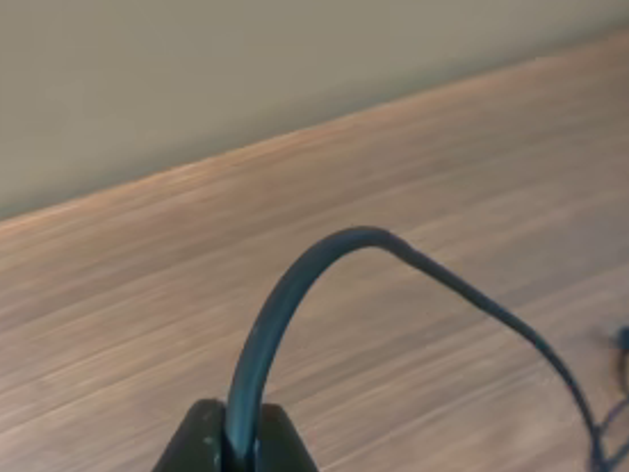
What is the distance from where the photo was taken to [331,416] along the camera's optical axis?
480 millimetres

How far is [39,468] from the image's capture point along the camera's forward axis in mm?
448

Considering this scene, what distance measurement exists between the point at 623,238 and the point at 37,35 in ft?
1.493

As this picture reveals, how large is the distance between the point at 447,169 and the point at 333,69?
12.9 cm

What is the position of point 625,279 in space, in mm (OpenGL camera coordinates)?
(223, -30, -559)

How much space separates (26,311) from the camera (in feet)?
1.701

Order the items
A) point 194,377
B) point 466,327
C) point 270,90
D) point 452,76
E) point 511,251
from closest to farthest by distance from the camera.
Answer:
1. point 194,377
2. point 466,327
3. point 511,251
4. point 270,90
5. point 452,76

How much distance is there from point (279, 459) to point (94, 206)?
1.759 feet

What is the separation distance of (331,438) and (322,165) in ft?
0.783

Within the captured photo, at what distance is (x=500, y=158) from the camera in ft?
2.084

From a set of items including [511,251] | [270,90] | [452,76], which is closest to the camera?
[511,251]

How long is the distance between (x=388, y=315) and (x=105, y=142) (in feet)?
0.845

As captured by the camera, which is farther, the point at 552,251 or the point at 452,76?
the point at 452,76

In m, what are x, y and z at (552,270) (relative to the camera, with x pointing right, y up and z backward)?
(0.172, -0.024, -0.561)

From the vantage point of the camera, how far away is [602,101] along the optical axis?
68.6cm

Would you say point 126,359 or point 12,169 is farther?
point 12,169

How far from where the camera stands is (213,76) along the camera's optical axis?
57.8 centimetres

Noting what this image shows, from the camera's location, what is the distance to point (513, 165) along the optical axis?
63.0 centimetres

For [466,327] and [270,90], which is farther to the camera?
[270,90]

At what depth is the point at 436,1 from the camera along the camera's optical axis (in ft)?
2.072

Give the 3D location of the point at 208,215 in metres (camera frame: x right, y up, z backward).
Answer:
(-0.085, 0.017, -0.582)

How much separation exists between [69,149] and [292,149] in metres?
0.187

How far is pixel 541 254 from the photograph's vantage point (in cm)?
57.0
